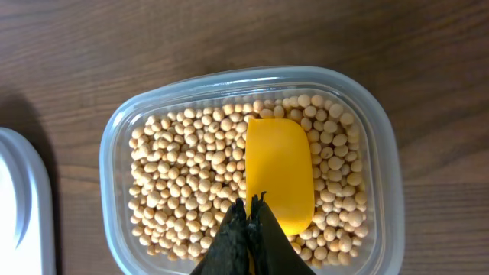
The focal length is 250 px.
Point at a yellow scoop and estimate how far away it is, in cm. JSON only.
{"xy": [279, 166], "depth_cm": 11.6}
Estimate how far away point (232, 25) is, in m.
0.20
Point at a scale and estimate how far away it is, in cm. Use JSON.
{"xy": [27, 257], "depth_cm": 24.8}
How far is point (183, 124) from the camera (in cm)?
14.8
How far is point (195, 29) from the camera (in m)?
0.21
